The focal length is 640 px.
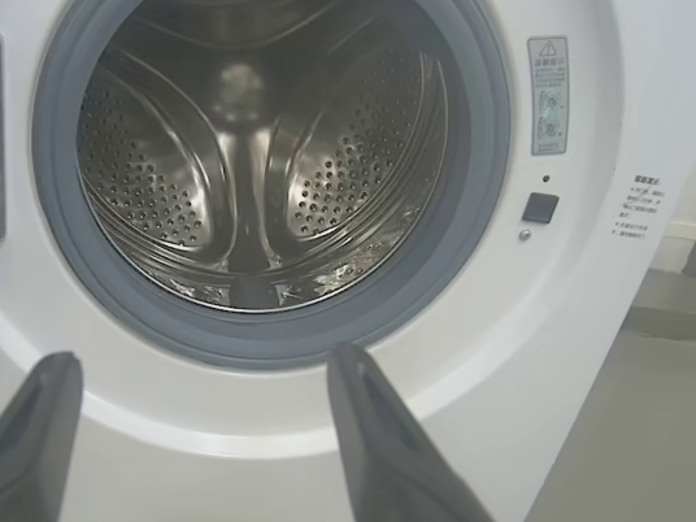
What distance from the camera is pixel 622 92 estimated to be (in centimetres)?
47.7

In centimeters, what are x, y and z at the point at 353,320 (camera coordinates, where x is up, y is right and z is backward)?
(-4.9, 0.4, -53.1)

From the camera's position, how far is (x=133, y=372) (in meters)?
0.50

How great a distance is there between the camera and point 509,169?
50.5 cm

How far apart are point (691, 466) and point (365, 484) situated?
1220mm

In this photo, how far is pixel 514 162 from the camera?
19.78 inches

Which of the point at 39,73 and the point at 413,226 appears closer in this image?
the point at 39,73

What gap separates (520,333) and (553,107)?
0.578 ft

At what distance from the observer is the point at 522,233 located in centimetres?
52.6

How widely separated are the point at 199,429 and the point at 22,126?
28.4 centimetres

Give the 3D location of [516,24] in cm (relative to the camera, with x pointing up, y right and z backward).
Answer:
(15.6, 10.9, -45.9)

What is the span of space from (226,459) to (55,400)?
18.57 inches

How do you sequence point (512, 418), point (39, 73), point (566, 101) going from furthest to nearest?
point (512, 418)
point (566, 101)
point (39, 73)

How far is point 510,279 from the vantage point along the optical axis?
0.54 metres

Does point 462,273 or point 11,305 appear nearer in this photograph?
point 11,305

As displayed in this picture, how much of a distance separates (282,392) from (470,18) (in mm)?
316

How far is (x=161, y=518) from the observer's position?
0.54 meters

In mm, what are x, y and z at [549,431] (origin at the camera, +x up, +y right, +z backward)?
(-151, 174, -592)

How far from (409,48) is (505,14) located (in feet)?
0.21

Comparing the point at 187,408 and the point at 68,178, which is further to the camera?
the point at 187,408

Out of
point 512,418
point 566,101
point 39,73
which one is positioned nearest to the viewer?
point 39,73

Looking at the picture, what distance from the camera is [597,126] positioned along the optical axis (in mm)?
496

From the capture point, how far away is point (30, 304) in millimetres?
456
